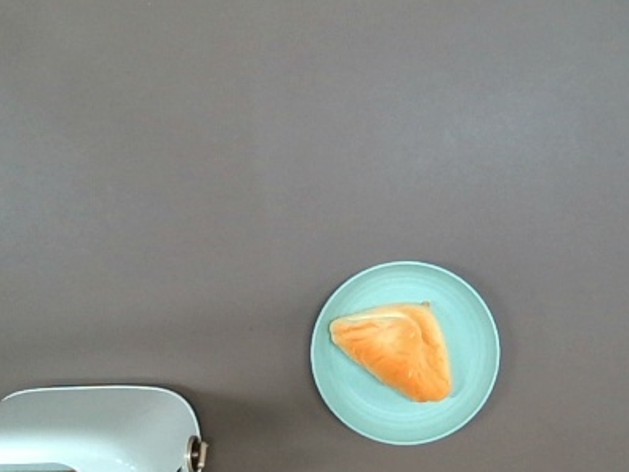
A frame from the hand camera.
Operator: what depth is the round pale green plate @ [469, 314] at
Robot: 63.5cm
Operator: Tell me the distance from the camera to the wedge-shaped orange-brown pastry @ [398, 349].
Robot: 61.0cm
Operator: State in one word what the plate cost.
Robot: Unknown
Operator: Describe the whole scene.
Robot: A golden-brown, wedge-shaped piece of bread or pastry sits on a round pale turquoise plate on a plain grey-brown surface. At the lower left, part of a pale, glossy object with rounded corners and a metallic piece at its side is in view. The rest of the surface is empty.
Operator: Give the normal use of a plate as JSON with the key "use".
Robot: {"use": "holding or serving food"}
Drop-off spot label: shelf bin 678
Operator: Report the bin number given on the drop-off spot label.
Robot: The bin number is 678.
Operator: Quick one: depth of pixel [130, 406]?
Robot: 61.5cm
